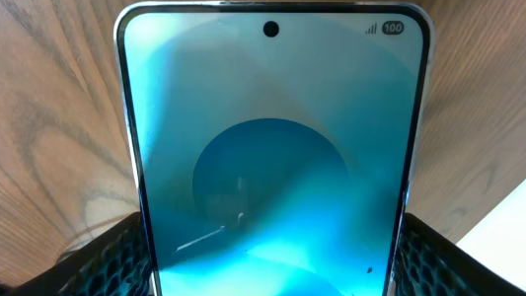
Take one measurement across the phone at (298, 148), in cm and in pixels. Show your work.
True size ~ 7.1 cm
Endpoints: (130, 148), (414, 148)
Apparent size = 414 - 130 = 284 px
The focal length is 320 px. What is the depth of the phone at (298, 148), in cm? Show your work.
Depth = focal length * true size / apparent size = 320 * 7.1 / 284 = 8.0 cm
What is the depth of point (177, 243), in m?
0.090
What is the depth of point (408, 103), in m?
0.074
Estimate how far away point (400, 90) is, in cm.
7.3
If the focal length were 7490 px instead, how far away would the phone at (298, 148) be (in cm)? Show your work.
Depth = focal length * true size / apparent size = 7490 * 7.1 / 284 = 187.2 cm
